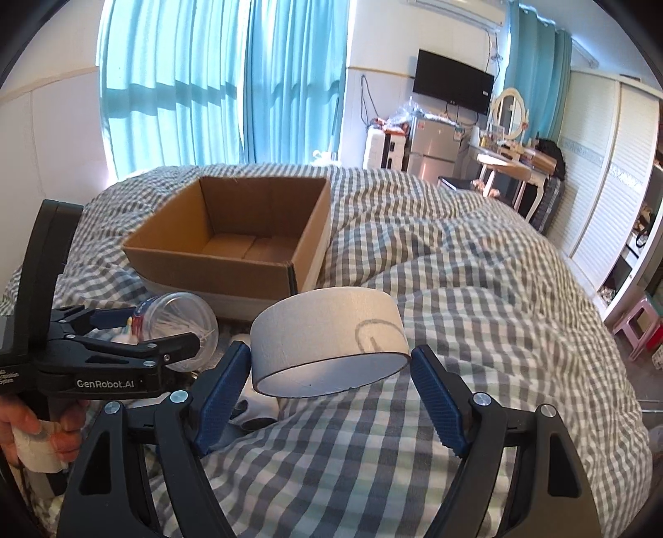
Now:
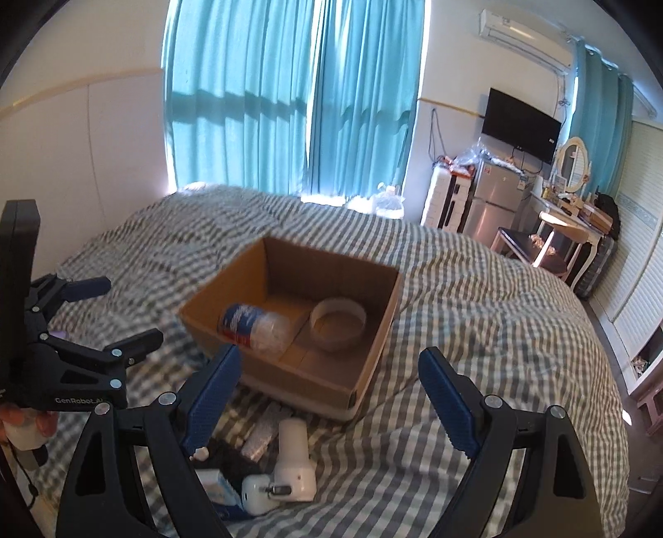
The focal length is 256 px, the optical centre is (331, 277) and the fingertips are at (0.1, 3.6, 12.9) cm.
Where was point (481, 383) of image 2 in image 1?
[432, 275]
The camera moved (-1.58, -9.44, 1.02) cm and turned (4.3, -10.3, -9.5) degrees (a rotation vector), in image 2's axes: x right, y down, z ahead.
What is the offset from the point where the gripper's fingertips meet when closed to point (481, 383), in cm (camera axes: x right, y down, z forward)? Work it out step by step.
Match in image 1: (432, 275)
Lens distortion: too large to triangulate
Depth by eye ~ 27.4 cm
Right of the camera ~ 19.8 cm
Down from the camera ~ 14.0 cm
From the fingertips = (right, down, depth) - fingertips = (19.8, 14.0, 27.4) - (0.1, 3.6, 12.9) = (19.7, 10.4, 14.5) cm
Would the fingertips close on that exact spot? no
